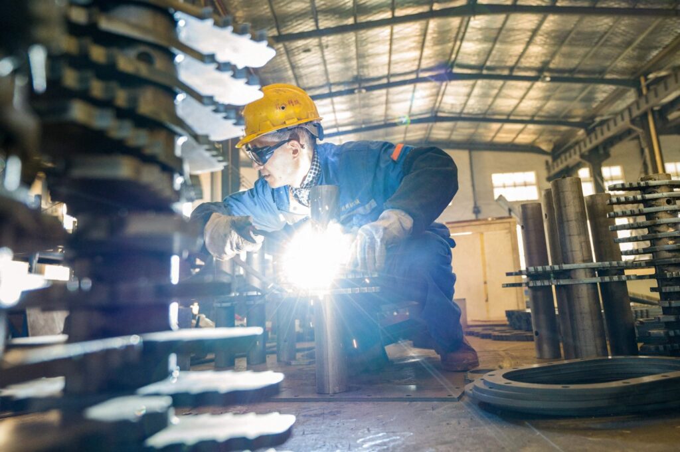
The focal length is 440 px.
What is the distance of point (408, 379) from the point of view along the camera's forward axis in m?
2.05

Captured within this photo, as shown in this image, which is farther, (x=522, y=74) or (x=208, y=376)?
(x=522, y=74)

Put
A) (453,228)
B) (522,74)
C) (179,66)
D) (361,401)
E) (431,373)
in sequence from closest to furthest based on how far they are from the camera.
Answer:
(179,66) < (361,401) < (431,373) < (453,228) < (522,74)

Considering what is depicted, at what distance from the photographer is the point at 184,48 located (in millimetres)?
829

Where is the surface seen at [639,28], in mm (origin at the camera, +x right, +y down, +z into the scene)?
(5966, -3927, 8852)

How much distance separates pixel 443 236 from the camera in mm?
2812

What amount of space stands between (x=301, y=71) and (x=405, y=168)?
731cm

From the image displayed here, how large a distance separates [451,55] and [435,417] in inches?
398

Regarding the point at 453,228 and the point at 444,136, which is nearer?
the point at 453,228

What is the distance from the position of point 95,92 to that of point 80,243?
26cm

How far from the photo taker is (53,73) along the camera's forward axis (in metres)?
0.66

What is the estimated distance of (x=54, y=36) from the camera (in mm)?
597

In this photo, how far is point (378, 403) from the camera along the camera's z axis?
1607 millimetres

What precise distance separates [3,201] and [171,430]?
18.9 inches

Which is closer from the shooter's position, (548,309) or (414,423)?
(414,423)

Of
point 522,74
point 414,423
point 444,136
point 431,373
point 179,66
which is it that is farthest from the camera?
point 444,136

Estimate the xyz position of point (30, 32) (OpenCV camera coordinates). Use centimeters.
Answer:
(-41, -26, 59)

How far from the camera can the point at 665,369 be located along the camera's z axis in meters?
1.66

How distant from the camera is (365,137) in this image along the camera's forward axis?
44.4ft

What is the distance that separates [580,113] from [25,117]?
14.7m

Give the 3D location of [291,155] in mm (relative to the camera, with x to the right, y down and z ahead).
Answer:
(-298, -431, 2707)

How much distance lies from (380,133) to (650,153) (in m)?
7.09

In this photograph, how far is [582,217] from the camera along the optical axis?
252 cm
